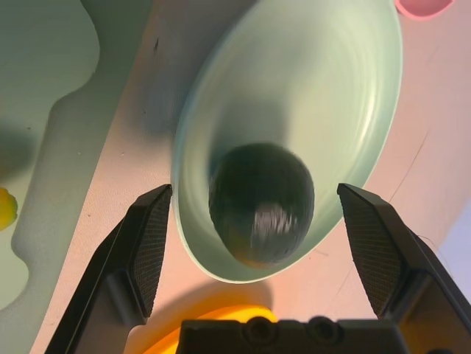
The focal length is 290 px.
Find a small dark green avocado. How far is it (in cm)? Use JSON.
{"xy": [260, 184], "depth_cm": 14.5}
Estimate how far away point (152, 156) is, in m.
0.146
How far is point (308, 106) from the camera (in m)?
0.193
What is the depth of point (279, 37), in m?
0.155
